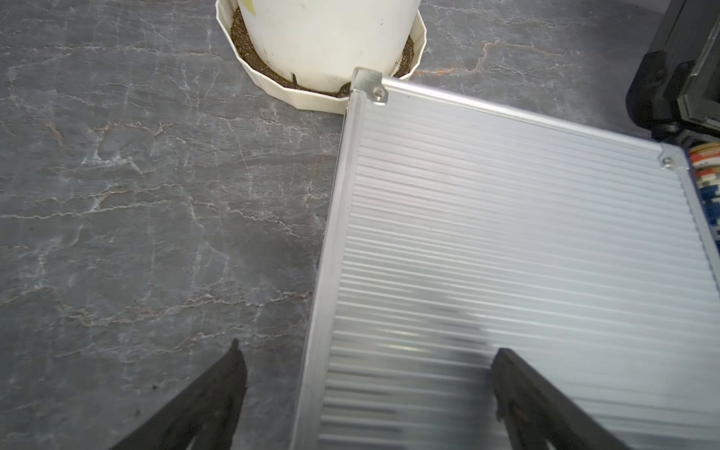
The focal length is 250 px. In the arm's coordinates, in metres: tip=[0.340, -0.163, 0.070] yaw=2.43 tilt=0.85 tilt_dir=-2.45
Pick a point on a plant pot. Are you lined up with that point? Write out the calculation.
Plant pot: at (303, 99)
Spot straight below the gripper: (362, 364)
Gap right in the picture ≈ -0.034 m
Gap up in the picture ≈ 0.158 m
Picture right, in the arm's axes = (cos(yaw), sin(yaw)) = (cos(2.43), sin(2.43)) = (-0.757, 0.653)
Picture up, in the arm's axes = (-sin(yaw), cos(yaw)) = (-0.653, -0.757)
Move = gap right × picture right + gap up × picture up = -0.034 × (-0.757, 0.653) + 0.158 × (-0.653, -0.757) = (-0.077, -0.142) m
Target = tip + move = (0.340, -0.163) + (-0.077, -0.142) = (0.263, -0.305) m
Distance to move = √((-0.077)² + (-0.142)²) = 0.162 m
Lined up (within 0.02 m)? 0.162 ≥ 0.02, so no
